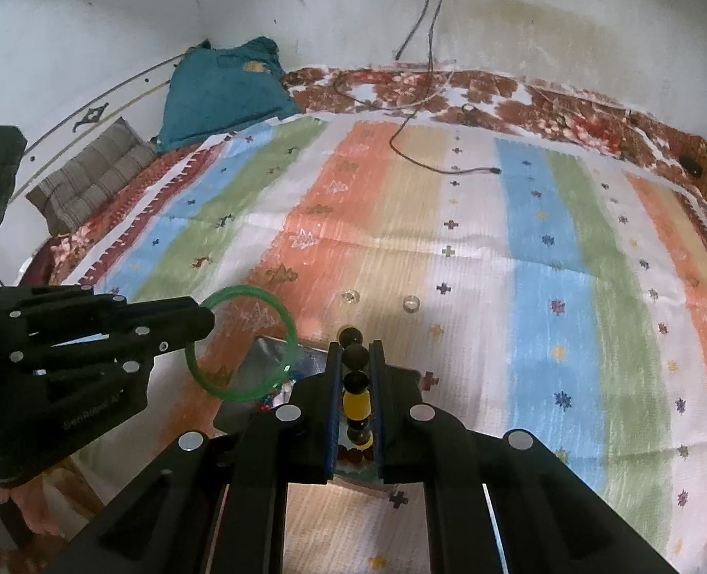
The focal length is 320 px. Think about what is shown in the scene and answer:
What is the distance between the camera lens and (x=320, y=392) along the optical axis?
91mm

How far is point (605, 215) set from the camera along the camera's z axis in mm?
410

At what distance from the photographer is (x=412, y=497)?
0.211 m

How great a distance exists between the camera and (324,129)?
65.0cm

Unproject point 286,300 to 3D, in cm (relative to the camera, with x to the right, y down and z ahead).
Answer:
(-7.6, 1.5, 35.6)

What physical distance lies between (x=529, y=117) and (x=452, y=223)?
1.748 feet

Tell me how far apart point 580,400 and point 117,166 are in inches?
40.81

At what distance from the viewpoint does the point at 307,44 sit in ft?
2.841

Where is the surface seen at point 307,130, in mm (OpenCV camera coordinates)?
(-109, -361, 661)

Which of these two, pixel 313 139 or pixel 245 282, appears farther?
pixel 313 139

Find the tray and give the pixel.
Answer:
(269, 356)

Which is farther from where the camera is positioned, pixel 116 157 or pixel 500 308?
pixel 116 157

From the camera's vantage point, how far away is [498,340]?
11.74 inches

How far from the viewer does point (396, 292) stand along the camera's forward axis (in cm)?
35.6

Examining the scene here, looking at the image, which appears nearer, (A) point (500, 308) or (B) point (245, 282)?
(A) point (500, 308)

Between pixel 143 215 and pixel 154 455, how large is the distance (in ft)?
1.585

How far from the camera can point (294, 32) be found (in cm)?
83.6

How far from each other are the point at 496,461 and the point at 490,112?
0.838 m
